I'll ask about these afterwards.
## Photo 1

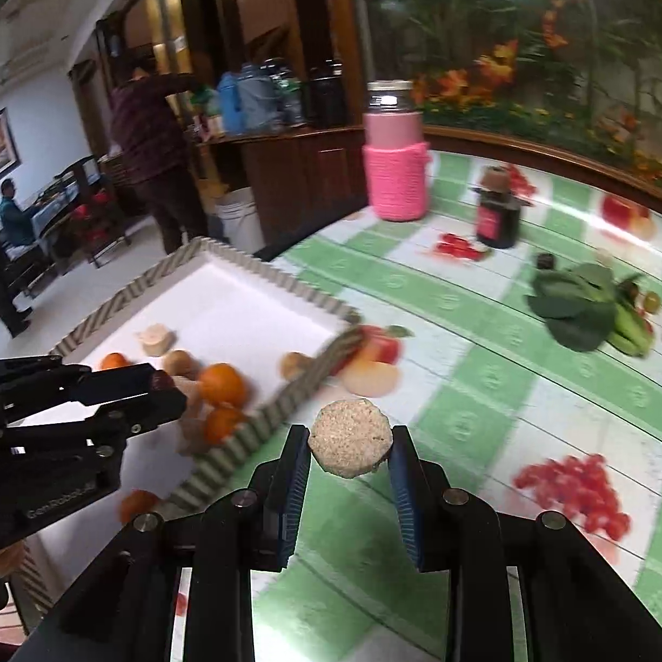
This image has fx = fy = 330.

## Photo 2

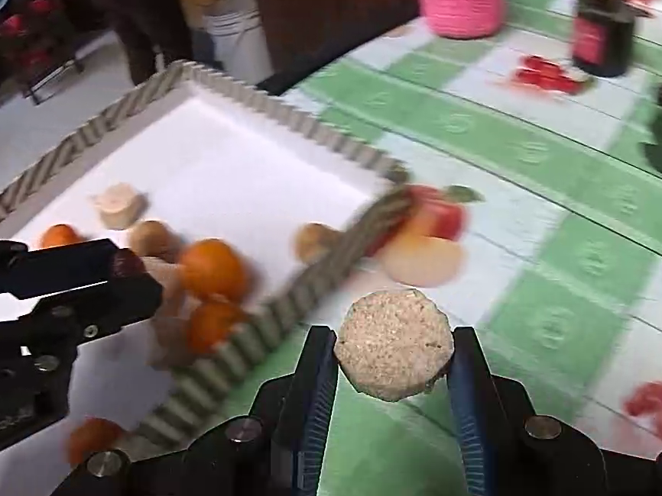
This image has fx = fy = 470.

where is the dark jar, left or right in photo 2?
Right
